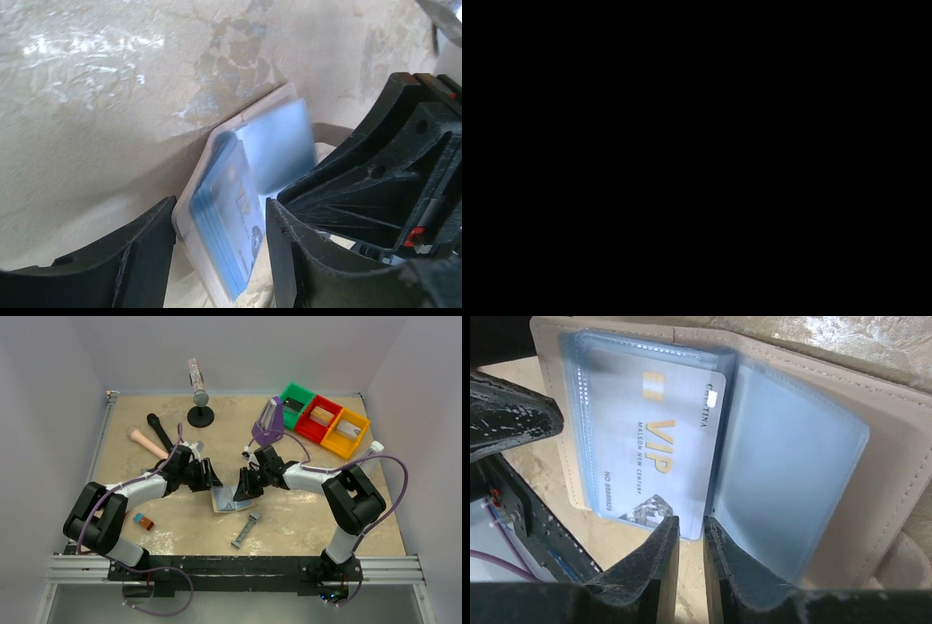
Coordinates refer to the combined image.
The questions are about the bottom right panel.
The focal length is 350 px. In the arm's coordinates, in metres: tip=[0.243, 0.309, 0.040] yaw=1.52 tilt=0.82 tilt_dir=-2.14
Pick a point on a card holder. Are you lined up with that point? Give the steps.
Card holder: at (793, 449)
Going straight down, the gripper lands at: (717, 505)
Offset right in the picture ≈ 0.032 m
Offset up in the picture ≈ 0.038 m
Picture right, in the arm's axes = (cos(yaw), sin(yaw)) = (cos(1.52), sin(1.52)) = (0.051, 0.999)
Picture up, in the arm's axes = (-sin(yaw), cos(yaw)) = (-0.999, 0.051)
Move = offset right · picture right + offset up · picture up = 0.032 · (0.051, 0.999) + 0.038 · (-0.999, 0.051) = (-0.036, 0.034) m
Goal = tip + move = (0.243, 0.309) + (-0.036, 0.034) = (0.207, 0.343) m
Length of the move = √((-0.036)² + 0.034²) = 0.050 m
Lined up (within 0.02 m)? 0.050 ≥ 0.02, so no
